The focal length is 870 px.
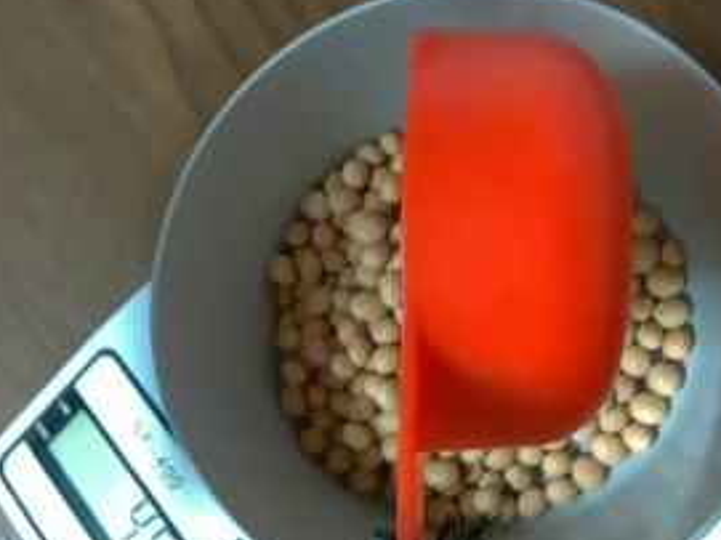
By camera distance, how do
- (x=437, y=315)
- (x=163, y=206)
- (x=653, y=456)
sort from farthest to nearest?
(x=163, y=206), (x=653, y=456), (x=437, y=315)

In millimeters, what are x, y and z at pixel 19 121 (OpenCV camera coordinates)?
(-112, -49, 291)

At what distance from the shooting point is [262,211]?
195mm

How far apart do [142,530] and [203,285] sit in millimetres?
92

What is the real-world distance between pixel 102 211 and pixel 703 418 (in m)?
0.192

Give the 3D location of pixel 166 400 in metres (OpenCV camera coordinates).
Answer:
(-0.038, 0.025, 0.168)

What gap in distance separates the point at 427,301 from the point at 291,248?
112 millimetres

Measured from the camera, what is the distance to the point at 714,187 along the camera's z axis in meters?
0.161

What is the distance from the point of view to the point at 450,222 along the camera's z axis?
0.098 m

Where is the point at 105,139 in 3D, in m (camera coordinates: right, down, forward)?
(-0.081, -0.041, 0.281)

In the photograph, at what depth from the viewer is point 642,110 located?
166 millimetres

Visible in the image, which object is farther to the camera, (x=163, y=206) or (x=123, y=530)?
(x=163, y=206)

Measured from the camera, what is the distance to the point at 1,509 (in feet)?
0.890

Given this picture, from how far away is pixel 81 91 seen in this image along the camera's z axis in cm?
28.7

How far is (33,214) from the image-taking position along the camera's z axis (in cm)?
28.4

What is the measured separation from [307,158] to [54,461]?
12.2 cm

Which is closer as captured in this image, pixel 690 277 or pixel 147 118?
pixel 690 277

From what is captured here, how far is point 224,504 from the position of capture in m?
0.163

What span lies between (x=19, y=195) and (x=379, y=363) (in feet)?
0.516

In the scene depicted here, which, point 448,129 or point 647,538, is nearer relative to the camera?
point 448,129

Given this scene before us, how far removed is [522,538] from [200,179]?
0.100 meters

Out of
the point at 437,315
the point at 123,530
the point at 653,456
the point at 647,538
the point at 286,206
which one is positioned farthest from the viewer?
the point at 123,530

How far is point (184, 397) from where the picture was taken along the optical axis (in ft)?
0.565
